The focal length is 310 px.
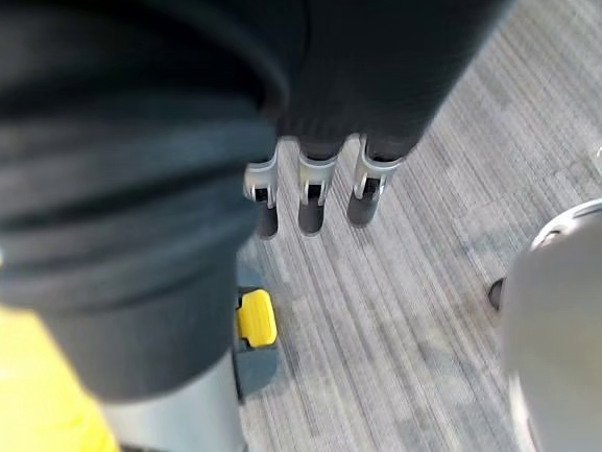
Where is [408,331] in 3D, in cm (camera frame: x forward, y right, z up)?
(56.3, 19.5, -19.2)

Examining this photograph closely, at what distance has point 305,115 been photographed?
0.242ft

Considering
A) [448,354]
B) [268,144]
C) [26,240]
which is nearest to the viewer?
[26,240]

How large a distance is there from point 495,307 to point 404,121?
1.776 feet

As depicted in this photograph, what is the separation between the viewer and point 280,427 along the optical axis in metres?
0.635

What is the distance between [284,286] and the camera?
2.296 ft

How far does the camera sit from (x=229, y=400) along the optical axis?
0.221 ft

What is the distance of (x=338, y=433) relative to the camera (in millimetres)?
576

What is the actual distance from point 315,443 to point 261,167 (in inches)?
25.75

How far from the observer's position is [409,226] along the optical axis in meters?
0.600

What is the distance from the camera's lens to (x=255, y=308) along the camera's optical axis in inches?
26.22

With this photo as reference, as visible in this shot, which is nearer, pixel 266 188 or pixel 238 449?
pixel 238 449

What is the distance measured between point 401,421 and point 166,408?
0.606 meters

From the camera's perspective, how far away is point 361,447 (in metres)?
0.555

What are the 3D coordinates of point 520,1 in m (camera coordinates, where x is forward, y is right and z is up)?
(0.564, 0.373, 0.382)

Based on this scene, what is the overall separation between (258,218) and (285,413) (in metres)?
0.693

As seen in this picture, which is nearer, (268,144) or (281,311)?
(268,144)

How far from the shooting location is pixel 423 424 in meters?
0.523

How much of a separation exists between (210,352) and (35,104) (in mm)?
45

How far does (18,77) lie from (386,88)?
2.41 inches

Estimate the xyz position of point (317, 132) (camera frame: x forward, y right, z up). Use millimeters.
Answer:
(80, 4, 23)

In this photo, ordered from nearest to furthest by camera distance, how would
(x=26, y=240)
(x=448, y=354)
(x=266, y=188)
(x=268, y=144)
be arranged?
1. (x=26, y=240)
2. (x=268, y=144)
3. (x=266, y=188)
4. (x=448, y=354)

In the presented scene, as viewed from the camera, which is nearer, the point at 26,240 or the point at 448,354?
the point at 26,240
